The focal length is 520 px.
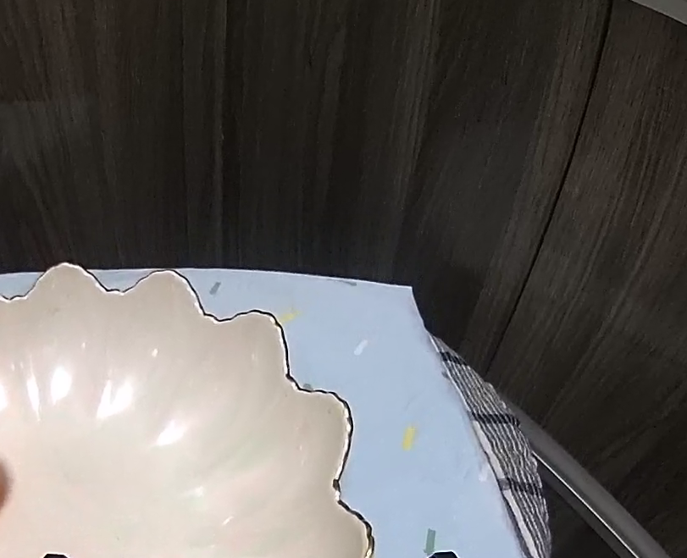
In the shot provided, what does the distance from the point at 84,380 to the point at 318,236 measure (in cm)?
30.0

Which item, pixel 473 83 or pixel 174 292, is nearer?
pixel 174 292

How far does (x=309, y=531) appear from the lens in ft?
0.606

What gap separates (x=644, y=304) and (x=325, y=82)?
306 mm

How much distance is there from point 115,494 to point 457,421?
0.194 m

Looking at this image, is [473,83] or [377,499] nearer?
[377,499]

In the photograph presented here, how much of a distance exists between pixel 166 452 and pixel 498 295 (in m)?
0.258

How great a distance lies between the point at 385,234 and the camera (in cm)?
44.8

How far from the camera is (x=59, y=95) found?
1.395ft

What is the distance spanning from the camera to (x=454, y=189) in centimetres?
38.0

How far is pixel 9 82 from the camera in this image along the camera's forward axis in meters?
0.382

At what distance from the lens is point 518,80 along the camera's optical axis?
0.310m

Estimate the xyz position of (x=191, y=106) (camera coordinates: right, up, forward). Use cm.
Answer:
(-15.5, 19.8, 53.9)

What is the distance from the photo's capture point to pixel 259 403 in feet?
0.769

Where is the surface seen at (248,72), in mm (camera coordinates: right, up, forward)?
(-88, 221, 513)

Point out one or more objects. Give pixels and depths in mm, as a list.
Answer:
- checked towel (508, 462): 284 mm
- white scalloped bowl (241, 361): 244 mm

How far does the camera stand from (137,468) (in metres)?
0.234

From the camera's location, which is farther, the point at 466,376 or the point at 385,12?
the point at 385,12
